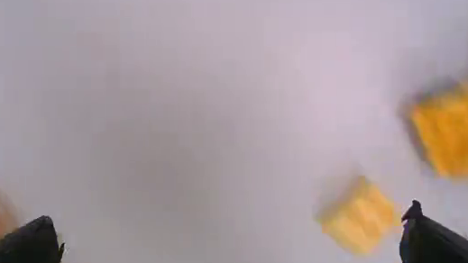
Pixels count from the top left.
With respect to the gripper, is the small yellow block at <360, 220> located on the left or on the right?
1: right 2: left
1: right
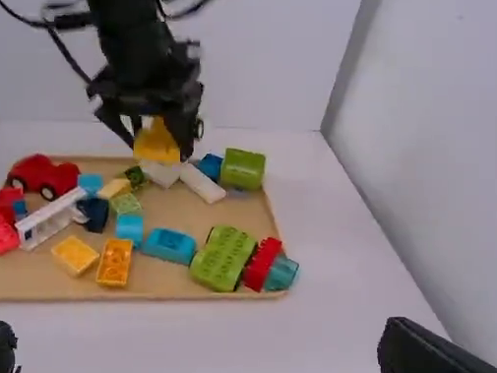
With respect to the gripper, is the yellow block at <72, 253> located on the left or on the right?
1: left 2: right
1: left
